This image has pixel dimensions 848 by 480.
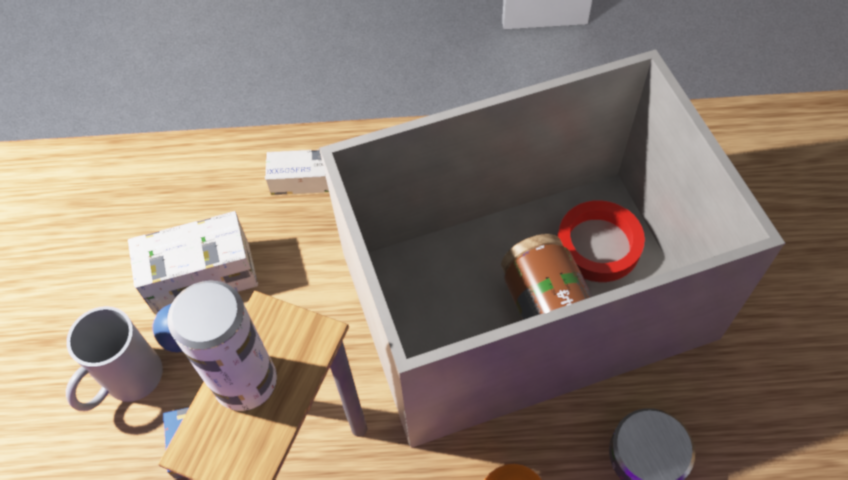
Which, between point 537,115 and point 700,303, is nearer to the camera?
point 700,303

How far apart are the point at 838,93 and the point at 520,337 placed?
0.688 metres

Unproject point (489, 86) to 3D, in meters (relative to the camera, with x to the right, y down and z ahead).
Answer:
(0.177, -0.415, 2.264)

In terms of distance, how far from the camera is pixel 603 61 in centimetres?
229.7

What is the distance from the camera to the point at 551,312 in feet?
2.468

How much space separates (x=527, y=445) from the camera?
2.998ft

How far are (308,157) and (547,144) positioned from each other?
30.9 cm

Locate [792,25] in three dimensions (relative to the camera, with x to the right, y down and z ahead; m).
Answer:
(1.032, -0.601, 2.343)

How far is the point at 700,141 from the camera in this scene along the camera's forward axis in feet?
2.808

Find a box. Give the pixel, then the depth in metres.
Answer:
[191, 259], 0.963 metres

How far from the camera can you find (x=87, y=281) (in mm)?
1035

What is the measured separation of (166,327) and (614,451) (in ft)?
1.667

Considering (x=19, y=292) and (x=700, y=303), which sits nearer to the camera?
(x=700, y=303)

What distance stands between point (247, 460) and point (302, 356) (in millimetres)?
95

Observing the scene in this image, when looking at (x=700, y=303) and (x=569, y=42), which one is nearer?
(x=700, y=303)

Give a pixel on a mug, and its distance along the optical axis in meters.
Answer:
[118,372], 0.888 meters

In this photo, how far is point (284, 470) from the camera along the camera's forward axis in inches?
35.75

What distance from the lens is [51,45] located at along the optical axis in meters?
2.391

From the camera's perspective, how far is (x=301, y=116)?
223.1 centimetres
